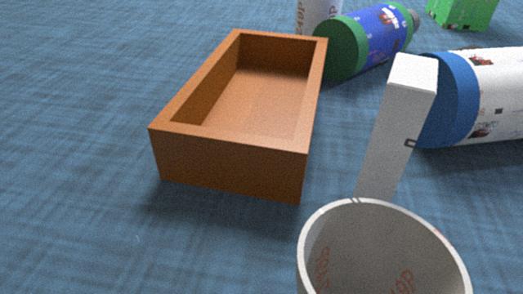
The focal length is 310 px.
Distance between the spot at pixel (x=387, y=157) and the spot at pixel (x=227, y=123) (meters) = 0.13
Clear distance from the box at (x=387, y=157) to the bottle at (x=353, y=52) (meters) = 0.13
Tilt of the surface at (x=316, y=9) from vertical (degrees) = 0
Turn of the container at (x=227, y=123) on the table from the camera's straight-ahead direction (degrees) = 12
